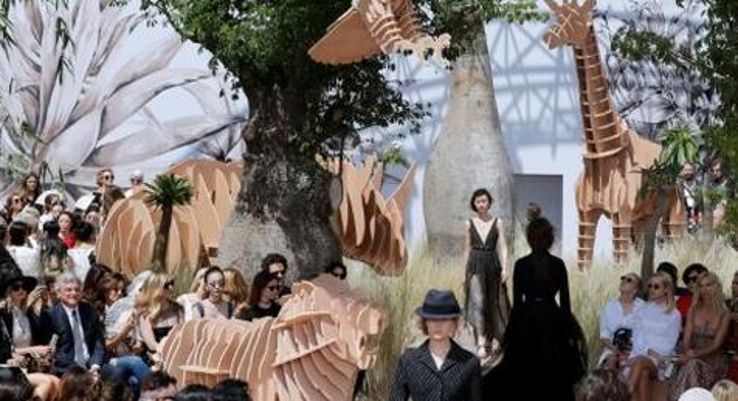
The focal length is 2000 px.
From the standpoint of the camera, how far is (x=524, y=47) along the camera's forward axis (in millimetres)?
23066

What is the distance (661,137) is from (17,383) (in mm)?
14414

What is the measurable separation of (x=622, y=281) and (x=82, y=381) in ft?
20.8

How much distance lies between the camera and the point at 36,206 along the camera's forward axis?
62.5ft

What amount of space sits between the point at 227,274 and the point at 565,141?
10486 millimetres

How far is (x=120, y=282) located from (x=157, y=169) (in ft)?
31.0

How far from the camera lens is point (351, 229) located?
57.9 feet

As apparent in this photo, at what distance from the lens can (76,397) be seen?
27.5 ft

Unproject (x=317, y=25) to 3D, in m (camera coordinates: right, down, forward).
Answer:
(-0.39, -1.30, 14.92)

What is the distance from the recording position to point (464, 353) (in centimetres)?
914

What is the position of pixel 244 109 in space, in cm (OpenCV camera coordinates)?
(-142, -104, 2284)

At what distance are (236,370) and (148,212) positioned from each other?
6.54 metres

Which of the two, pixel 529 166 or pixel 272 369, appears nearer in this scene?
pixel 272 369

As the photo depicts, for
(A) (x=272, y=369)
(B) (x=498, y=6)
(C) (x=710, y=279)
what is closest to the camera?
(A) (x=272, y=369)

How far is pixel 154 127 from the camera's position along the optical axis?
75.2 ft

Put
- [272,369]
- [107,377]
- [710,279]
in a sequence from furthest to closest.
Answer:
[710,279], [272,369], [107,377]

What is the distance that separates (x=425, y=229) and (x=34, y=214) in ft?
16.5

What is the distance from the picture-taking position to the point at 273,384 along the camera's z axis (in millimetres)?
11062

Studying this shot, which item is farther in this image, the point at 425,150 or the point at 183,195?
the point at 425,150

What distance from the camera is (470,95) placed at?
2078 centimetres

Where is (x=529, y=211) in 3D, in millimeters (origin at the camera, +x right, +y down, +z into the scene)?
(1394, 94, 17335)

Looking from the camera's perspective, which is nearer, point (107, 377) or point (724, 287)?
point (107, 377)

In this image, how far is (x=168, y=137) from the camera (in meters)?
22.9
